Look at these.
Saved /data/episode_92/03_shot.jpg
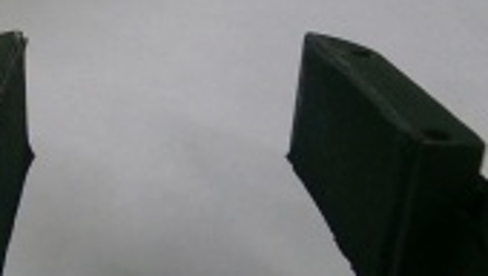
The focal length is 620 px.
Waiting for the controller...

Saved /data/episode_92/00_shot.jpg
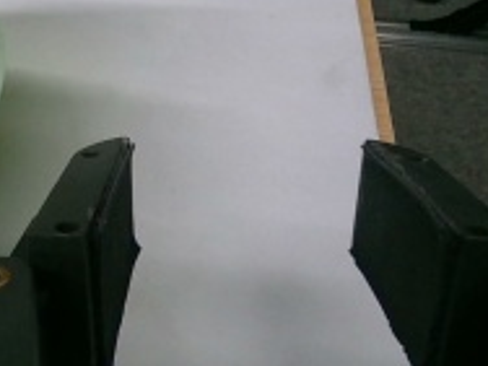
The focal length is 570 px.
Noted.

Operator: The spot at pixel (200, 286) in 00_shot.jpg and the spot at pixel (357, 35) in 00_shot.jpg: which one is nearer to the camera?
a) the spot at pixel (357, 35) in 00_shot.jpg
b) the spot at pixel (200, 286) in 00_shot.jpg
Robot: b)
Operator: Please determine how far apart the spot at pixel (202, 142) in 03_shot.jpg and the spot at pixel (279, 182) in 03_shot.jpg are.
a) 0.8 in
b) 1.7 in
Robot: a)
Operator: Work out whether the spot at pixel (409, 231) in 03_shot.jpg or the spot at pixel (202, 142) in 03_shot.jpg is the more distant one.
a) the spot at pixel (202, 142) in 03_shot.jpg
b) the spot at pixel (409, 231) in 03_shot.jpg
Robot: a)
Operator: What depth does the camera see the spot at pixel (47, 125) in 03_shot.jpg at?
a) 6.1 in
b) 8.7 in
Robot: a)
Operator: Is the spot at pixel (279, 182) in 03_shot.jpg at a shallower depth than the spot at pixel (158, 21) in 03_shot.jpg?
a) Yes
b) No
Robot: a)
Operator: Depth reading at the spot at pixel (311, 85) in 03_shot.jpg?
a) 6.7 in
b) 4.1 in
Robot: b)
